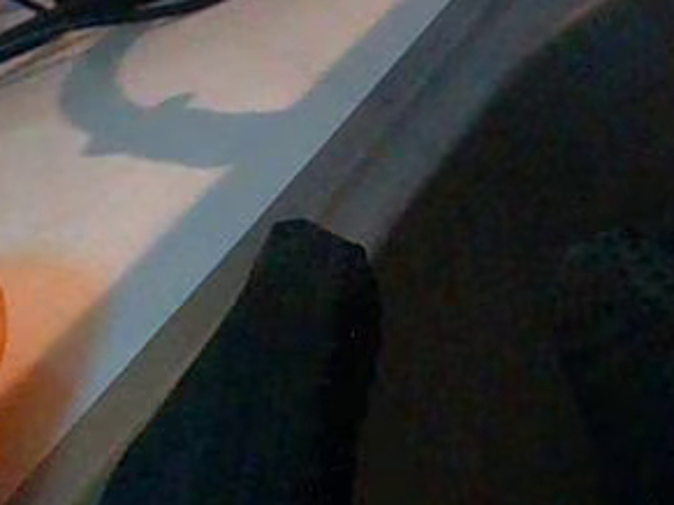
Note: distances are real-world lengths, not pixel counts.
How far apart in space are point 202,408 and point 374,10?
28.9cm

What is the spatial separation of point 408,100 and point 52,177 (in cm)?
14.1

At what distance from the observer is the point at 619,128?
0.279 m

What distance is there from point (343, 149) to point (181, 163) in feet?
0.225

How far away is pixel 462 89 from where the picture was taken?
0.254 m

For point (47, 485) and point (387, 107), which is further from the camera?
point (387, 107)

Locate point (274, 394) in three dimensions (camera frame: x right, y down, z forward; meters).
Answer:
(-0.005, 0.011, 0.071)

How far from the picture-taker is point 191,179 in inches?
11.01

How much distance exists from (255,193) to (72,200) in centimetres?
8.2

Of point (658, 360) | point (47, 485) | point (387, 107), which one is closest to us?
point (658, 360)

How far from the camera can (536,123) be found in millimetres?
260

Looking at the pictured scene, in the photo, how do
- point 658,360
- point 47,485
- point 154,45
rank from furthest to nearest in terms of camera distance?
point 154,45 > point 47,485 > point 658,360

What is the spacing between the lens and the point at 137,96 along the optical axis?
1.208ft

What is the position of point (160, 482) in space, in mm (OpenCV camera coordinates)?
(-12, 16, 67)

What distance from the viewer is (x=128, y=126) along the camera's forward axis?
34.4 cm

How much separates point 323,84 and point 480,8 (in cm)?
5.7

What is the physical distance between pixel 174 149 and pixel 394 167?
0.102 metres

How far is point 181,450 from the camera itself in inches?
2.69

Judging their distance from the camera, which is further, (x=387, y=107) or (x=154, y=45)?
(x=154, y=45)

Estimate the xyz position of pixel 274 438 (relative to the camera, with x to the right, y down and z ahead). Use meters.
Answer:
(-0.004, 0.013, 0.068)

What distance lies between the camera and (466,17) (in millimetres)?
293

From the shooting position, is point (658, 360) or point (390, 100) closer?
point (658, 360)

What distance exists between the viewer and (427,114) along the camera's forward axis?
0.807 feet
